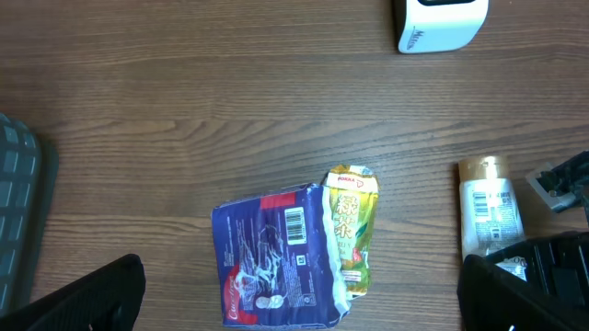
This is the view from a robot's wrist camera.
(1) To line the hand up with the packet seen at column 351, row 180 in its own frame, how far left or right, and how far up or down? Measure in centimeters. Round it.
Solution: right: 6 centimeters, then down: 9 centimeters
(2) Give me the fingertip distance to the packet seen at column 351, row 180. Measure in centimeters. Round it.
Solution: 24 centimeters
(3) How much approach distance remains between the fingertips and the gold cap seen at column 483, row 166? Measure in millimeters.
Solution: 225 millimeters
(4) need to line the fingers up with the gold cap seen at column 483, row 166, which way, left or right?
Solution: right
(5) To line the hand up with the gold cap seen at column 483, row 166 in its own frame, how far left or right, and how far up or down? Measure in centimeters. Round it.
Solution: right: 21 centimeters, then down: 7 centimeters
